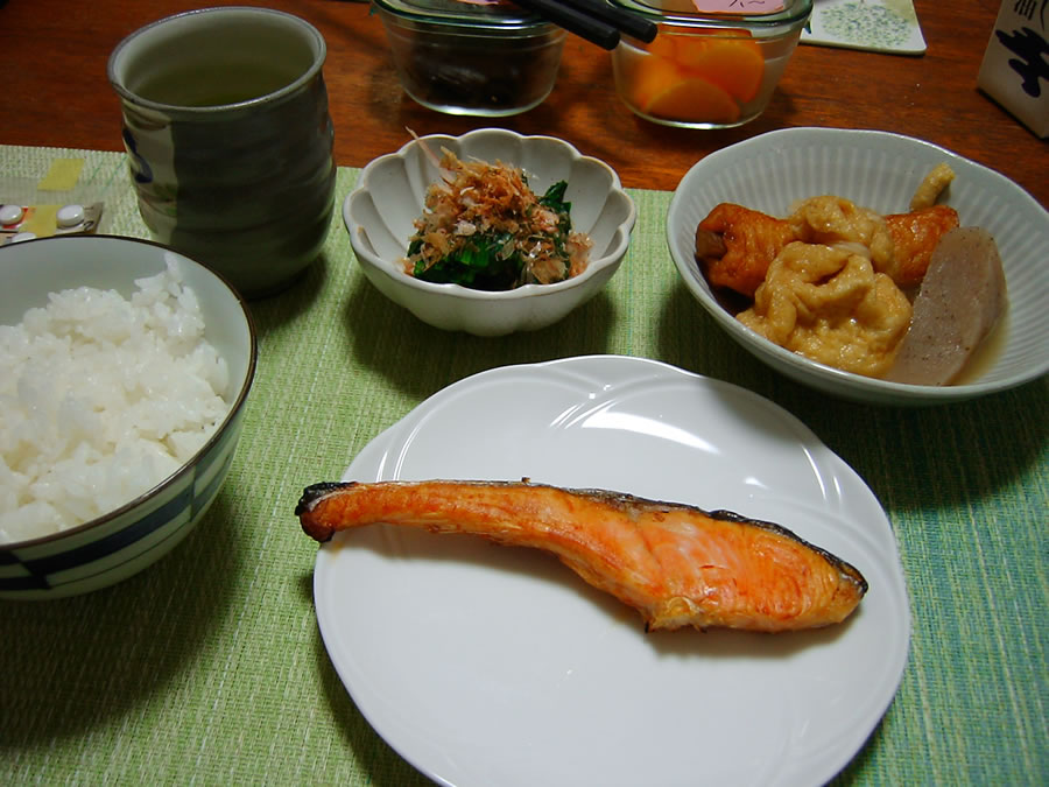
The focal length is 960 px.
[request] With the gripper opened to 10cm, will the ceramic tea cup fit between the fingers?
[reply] yep
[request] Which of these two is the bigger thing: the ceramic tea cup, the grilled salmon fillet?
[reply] the grilled salmon fillet
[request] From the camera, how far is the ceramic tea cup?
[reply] roughly 33.2cm
